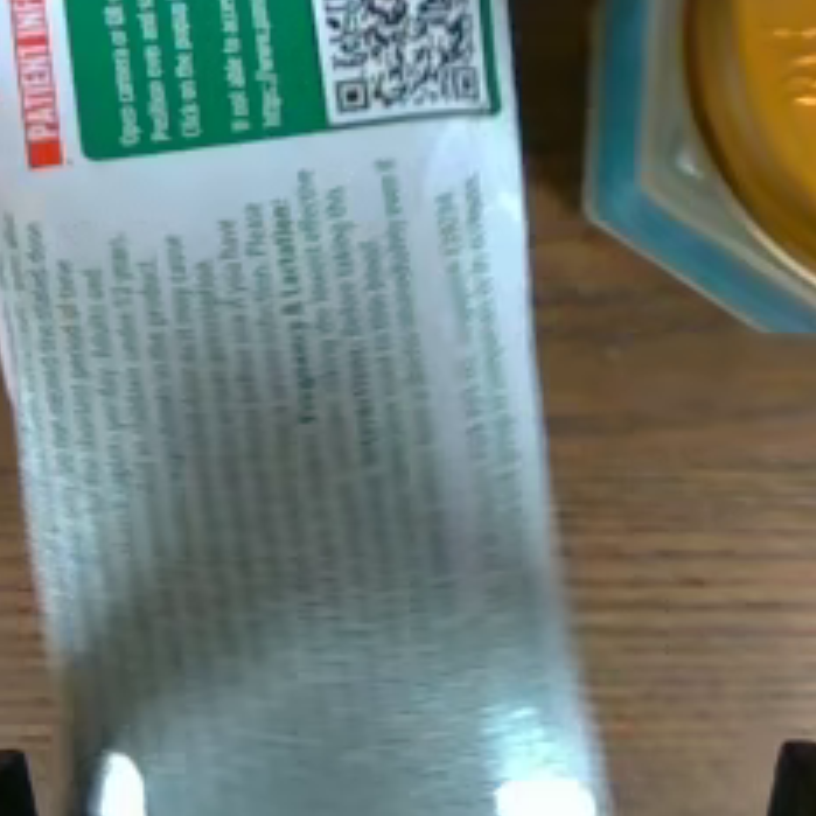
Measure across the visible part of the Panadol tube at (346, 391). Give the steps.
Physical size ≈ 4.2 cm
Endpoints: (19, 434), (533, 367)
Size in pixels = sqrt((533 - 19)^2 + (434 - 367)^2) = 518 px
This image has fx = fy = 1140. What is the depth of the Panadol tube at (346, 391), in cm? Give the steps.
Distance from the camera = focal length * physical size / size in pixels = 1140 * 4.2 / 518 = 9.2 cm
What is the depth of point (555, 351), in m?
0.124
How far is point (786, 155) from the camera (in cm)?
7.1
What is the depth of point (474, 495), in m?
0.091
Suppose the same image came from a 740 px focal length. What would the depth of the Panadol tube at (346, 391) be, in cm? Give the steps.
Distance from the camera = focal length * physical size / size in pixels = 740 * 4.2 / 518 = 6.0 cm
